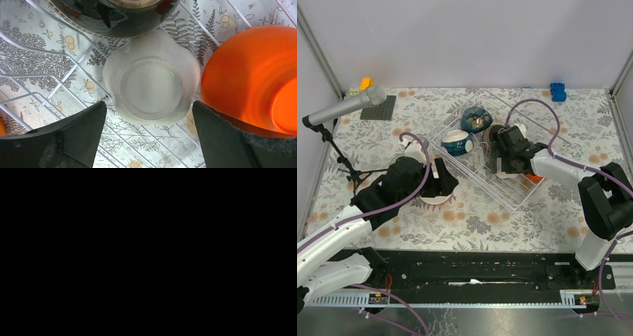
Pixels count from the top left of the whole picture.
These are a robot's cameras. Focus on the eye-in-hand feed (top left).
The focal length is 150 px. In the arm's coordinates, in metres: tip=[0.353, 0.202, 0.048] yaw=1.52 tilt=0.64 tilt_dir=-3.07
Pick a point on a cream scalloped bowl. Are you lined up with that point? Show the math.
Cream scalloped bowl: pixel (152, 89)
Going straight down, the gripper lands at: (149, 104)
Offset right in the image ≈ 0.006 m
Offset up in the image ≈ 0.022 m
Image right, in the arm's axes = (cos(yaw), sin(yaw)) = (cos(1.52), sin(1.52)) = (0.051, 0.999)
Image up, in the arm's axes = (-sin(yaw), cos(yaw)) = (-0.999, 0.051)
Move = offset right × image right + offset up × image up = 0.006 × (0.051, 0.999) + 0.022 × (-0.999, 0.051) = (-0.022, 0.007) m
Goal = tip + move = (0.353, 0.202) + (-0.022, 0.007) = (0.331, 0.209) m
Distance to move = √((-0.022)² + 0.007²) = 0.023 m
Lined up (within 0.02 m)? 0.023 ≥ 0.02, so no
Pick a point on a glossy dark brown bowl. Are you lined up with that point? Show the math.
Glossy dark brown bowl: pixel (116, 18)
Going straight down, the gripper lands at: (149, 104)
Offset right in the image ≈ -0.013 m
Offset up in the image ≈ 0.070 m
Image right, in the arm's axes = (cos(yaw), sin(yaw)) = (cos(1.52), sin(1.52)) = (0.051, 0.999)
Image up, in the arm's axes = (-sin(yaw), cos(yaw)) = (-0.999, 0.051)
Move = offset right × image right + offset up × image up = -0.013 × (0.051, 0.999) + 0.070 × (-0.999, 0.051) = (-0.071, -0.009) m
Goal = tip + move = (0.353, 0.202) + (-0.071, -0.009) = (0.282, 0.193) m
Distance to move = √((-0.071)² + (-0.009)²) = 0.072 m
Lined up (within 0.02 m)? 0.072 ≥ 0.02, so no
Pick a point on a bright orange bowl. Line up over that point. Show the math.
Bright orange bowl: pixel (252, 70)
Going straight down, the gripper lands at: (149, 104)
Offset right in the image ≈ 0.080 m
Offset up in the image ≈ 0.038 m
Image right, in the arm's axes = (cos(yaw), sin(yaw)) = (cos(1.52), sin(1.52)) = (0.051, 0.999)
Image up, in the arm's axes = (-sin(yaw), cos(yaw)) = (-0.999, 0.051)
Move = offset right × image right + offset up × image up = 0.080 × (0.051, 0.999) + 0.038 × (-0.999, 0.051) = (-0.034, 0.082) m
Goal = tip + move = (0.353, 0.202) + (-0.034, 0.082) = (0.319, 0.284) m
Distance to move = √((-0.034)² + 0.082²) = 0.089 m
Lined up to begin with (within 0.02 m)? 0.089 ≥ 0.02, so no
